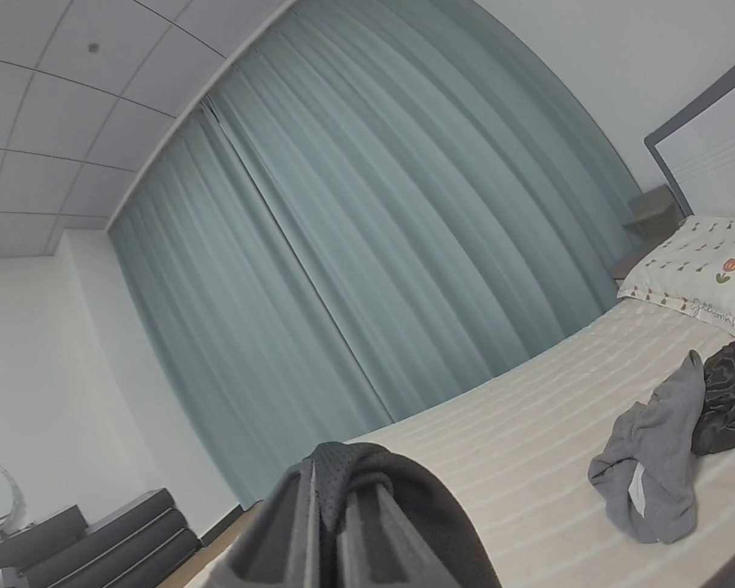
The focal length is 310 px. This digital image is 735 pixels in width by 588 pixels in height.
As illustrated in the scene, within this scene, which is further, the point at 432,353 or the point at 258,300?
the point at 258,300

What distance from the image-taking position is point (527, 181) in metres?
1.39

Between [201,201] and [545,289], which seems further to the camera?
[201,201]

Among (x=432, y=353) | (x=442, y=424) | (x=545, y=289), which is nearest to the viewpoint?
(x=442, y=424)

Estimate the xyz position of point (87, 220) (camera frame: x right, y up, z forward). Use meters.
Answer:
(-2.506, 0.695, 2.113)

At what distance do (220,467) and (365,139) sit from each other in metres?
2.59

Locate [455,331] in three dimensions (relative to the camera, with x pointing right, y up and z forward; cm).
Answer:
(43.7, -18.3, 153.7)

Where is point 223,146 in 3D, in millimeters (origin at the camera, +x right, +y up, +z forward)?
(-955, 1023, 1877)

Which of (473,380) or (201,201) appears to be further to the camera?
(201,201)

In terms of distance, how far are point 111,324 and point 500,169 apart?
9.532ft

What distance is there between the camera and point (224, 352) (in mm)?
1994

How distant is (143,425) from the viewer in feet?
6.07

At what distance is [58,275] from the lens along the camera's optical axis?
6.717ft

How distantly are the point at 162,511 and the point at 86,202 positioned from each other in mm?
2572

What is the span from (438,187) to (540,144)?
0.55m

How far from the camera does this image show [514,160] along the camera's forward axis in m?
1.40

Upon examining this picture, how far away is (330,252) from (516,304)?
99.0cm

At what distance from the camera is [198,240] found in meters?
2.00

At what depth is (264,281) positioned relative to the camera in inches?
72.74

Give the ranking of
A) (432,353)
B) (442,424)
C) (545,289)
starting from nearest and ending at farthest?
(442,424) → (545,289) → (432,353)

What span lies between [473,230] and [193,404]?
232.1 cm

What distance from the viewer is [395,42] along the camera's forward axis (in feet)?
4.91

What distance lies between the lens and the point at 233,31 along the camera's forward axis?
1.60 m
